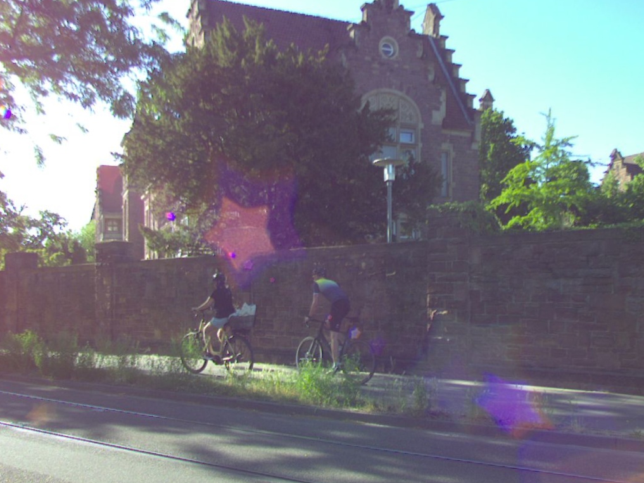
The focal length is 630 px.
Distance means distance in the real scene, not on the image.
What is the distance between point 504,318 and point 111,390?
252 inches

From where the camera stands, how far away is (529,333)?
385 inches

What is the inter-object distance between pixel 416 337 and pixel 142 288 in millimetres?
7421

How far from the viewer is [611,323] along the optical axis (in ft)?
29.9

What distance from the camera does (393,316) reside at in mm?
11156

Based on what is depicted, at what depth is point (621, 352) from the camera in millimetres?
9017

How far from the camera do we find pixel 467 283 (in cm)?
1032

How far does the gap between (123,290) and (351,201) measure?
23.2 feet

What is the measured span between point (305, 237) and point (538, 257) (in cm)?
1006

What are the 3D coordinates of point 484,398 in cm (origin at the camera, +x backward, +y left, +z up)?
(-855, -220, -207)

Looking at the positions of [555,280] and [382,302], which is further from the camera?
[382,302]

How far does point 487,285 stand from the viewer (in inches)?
403

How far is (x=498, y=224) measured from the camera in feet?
35.6

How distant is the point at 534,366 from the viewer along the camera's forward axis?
9.66m

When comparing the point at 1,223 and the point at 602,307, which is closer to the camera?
the point at 602,307

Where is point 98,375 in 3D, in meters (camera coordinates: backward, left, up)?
(-10.91, 3.97, -2.30)

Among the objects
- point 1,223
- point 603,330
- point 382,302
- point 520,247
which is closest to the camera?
point 603,330

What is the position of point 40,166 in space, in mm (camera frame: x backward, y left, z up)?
(-19773, 8901, 2281)

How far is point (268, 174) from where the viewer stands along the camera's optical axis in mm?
17820

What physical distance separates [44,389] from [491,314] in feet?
25.4

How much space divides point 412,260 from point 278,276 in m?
3.00

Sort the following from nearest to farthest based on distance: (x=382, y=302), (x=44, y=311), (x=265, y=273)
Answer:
(x=382, y=302) < (x=265, y=273) < (x=44, y=311)

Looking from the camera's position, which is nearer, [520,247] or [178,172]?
[520,247]
